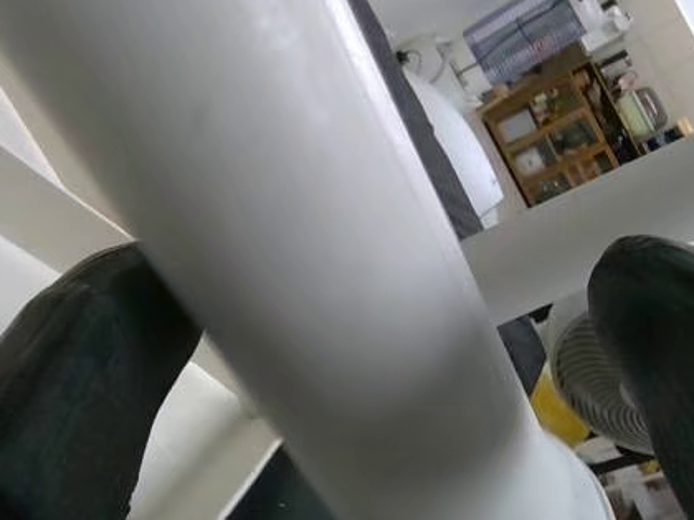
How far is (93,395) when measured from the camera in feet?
0.216

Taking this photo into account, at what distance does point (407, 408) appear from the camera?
0.079 metres

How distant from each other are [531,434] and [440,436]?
0.74 inches

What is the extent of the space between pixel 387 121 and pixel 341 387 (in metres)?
0.030

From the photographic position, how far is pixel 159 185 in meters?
0.067

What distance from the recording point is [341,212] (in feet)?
0.226

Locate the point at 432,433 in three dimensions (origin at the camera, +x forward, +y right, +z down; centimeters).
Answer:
(8.1, 1.0, 2.1)

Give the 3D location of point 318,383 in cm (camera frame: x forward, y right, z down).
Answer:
(7.5, -0.3, 1.4)

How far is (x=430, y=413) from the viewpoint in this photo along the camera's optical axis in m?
0.080

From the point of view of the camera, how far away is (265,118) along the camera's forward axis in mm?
64

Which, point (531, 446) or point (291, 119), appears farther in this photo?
point (531, 446)

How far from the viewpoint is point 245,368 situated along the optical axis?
3.05 inches

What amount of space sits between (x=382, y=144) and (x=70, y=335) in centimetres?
3.8

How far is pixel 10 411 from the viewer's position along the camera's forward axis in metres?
0.059

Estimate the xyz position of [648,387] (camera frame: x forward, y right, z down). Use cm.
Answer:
(8.4, 3.8, 1.6)

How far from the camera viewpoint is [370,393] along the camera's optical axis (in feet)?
0.251

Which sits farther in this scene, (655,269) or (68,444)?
(655,269)

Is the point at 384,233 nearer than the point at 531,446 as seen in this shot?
Yes
